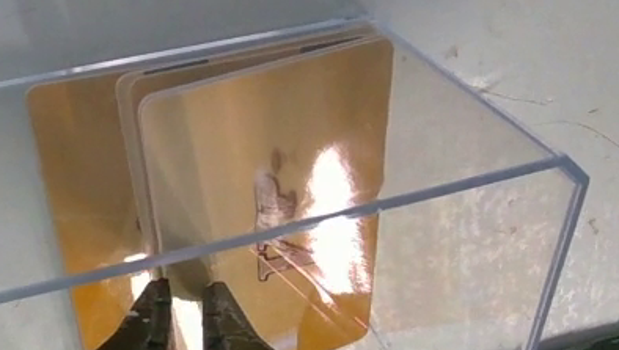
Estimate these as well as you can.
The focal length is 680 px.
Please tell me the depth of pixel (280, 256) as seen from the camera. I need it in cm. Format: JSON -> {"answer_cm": 15.5}
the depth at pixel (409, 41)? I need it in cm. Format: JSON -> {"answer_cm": 15.3}
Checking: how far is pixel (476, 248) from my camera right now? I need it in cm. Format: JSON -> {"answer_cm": 19.7}
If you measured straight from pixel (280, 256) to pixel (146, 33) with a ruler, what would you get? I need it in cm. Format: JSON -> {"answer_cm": 5.8}
